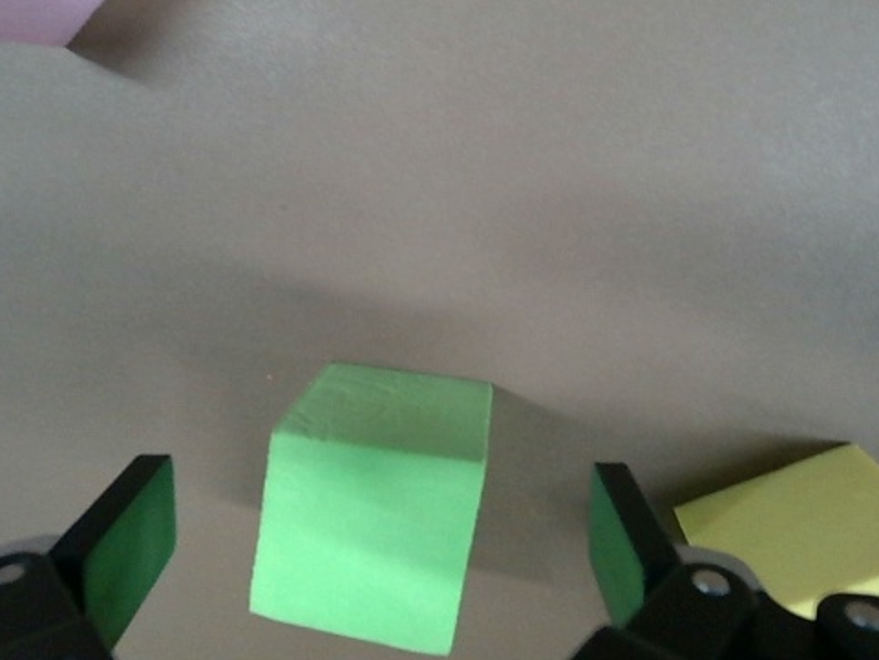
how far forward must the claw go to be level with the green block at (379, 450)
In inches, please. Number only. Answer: 1
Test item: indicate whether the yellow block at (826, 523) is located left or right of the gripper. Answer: right
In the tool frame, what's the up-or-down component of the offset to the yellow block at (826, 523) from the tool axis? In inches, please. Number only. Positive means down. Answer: 1
